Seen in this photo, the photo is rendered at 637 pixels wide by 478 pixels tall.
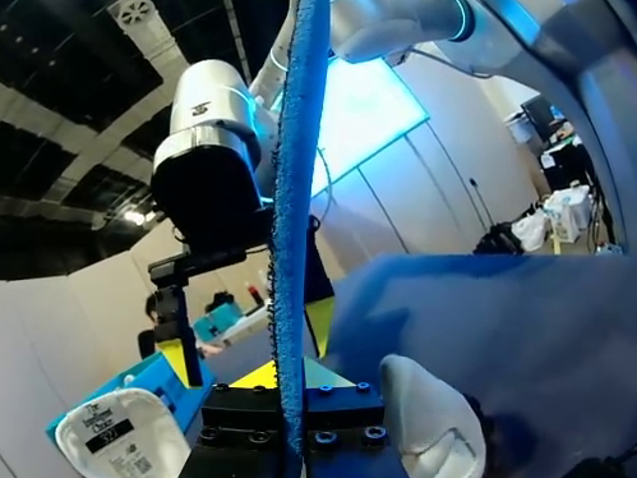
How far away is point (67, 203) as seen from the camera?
151.02 inches

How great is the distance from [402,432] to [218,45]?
5.12m

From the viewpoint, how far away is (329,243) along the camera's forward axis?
7.071 feet

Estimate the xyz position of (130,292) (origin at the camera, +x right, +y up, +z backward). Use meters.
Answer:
(-1.845, -0.504, -2.165)

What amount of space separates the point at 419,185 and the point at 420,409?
2259mm

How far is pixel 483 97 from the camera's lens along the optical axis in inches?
81.42

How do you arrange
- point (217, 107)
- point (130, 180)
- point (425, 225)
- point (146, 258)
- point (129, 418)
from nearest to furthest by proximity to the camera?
point (129, 418) → point (217, 107) → point (425, 225) → point (146, 258) → point (130, 180)

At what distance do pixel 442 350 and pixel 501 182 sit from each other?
254.5cm

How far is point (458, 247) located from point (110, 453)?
248.2 cm

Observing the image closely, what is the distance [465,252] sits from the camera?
84.94 inches

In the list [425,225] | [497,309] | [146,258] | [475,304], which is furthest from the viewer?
[146,258]

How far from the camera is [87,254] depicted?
4524mm

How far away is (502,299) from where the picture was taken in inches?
11.01

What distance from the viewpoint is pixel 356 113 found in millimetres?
1508

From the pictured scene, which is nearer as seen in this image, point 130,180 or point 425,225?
point 425,225

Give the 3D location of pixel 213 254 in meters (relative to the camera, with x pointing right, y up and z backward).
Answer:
(-0.080, -0.012, -0.195)

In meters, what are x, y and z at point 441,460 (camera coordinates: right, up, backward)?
(0.052, -0.086, -0.072)

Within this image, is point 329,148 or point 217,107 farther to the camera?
point 329,148

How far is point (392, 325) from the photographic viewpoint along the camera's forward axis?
0.41m

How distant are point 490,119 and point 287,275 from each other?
292.1 cm

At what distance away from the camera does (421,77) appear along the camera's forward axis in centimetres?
211.3

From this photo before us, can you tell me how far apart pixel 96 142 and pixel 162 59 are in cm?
193.7

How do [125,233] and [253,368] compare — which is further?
[125,233]
